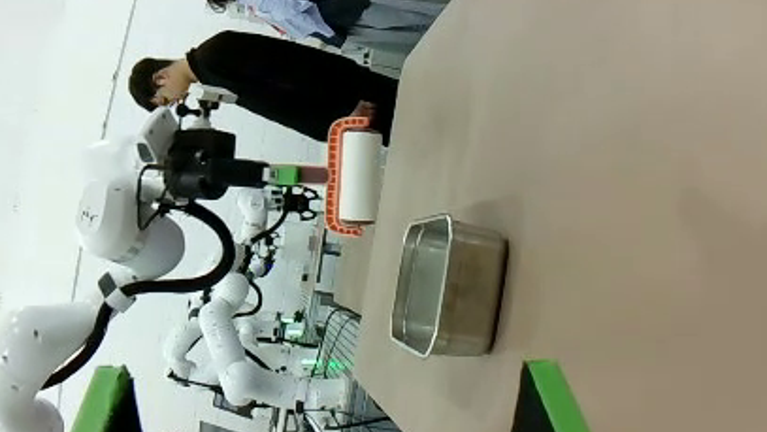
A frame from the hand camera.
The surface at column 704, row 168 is 0.0 in above the table.
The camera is 8.6 in above the table.
